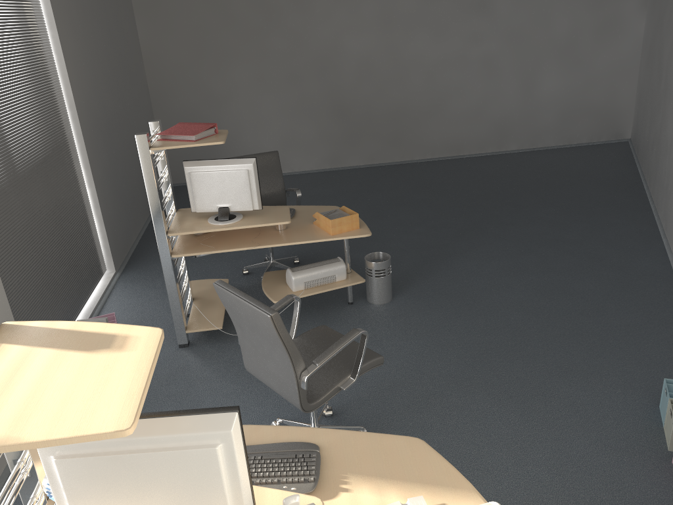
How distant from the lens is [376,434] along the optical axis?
219cm

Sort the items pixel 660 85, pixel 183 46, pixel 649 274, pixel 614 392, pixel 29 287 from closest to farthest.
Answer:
pixel 614 392 < pixel 29 287 < pixel 649 274 < pixel 660 85 < pixel 183 46

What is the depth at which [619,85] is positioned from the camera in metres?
8.58

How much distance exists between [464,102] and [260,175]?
4.32m

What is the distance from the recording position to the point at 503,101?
8475mm

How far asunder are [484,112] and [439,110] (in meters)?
0.68

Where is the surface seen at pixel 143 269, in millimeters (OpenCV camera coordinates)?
(-1876, 163, 5668)

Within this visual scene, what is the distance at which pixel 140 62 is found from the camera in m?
7.54

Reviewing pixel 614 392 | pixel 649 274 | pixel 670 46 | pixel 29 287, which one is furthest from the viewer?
pixel 670 46

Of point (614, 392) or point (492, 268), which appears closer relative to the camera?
point (614, 392)

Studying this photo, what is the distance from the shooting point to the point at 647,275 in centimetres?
478

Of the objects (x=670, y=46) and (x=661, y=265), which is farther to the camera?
(x=670, y=46)

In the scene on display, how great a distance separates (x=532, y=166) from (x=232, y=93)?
4.23 m

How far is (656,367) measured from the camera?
3.64 metres

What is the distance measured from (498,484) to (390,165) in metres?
6.22

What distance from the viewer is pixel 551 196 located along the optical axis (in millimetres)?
6767

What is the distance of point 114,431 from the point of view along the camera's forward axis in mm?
1161

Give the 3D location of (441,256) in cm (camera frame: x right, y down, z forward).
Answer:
(98, 3, 544)

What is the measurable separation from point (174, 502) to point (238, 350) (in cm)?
269

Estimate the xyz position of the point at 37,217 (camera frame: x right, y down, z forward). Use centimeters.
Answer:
(-211, -25, 412)

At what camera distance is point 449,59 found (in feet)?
26.8

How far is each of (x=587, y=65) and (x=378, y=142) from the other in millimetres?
3195

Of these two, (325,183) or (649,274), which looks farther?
(325,183)
